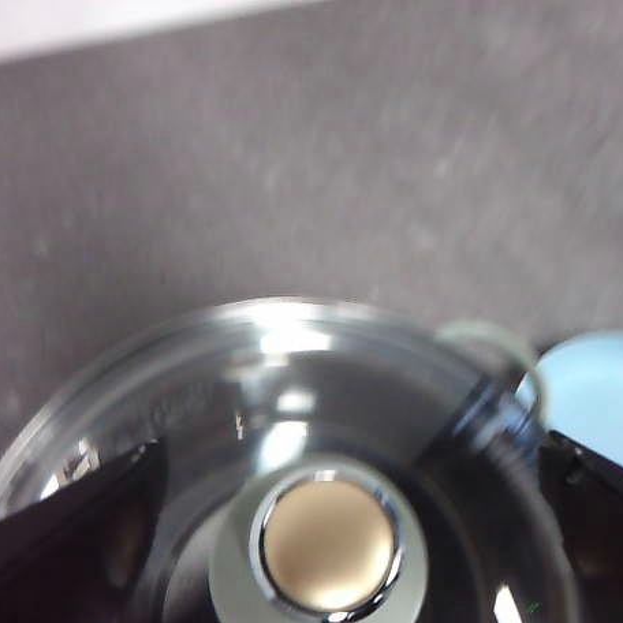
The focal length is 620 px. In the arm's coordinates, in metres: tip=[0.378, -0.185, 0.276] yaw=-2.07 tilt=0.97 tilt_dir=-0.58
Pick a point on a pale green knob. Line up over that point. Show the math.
Pale green knob: pixel (325, 554)
Spot straight below the gripper: (331, 570)
Error right in the image ~ -0.001 m
Error up in the image ~ 0.004 m
Image right, in the arm's axes = (cos(yaw), sin(yaw)) = (cos(-2.07), sin(-2.07)) = (-0.479, -0.878)
Image up, in the arm's axes = (-sin(yaw), cos(yaw)) = (0.878, -0.479)
Move = error right * image right + error up * image up = -0.001 * (-0.479, -0.878) + 0.004 * (0.878, -0.479) = (0.004, -0.001) m
Goal = tip + move = (0.378, -0.185) + (0.004, -0.001) = (0.382, -0.186) m
Distance to move = sqrt(0.004**2 + (-0.001)**2) = 0.004 m
Lined up before the move (within 0.02 m)? 0.004 < 0.02, so yes
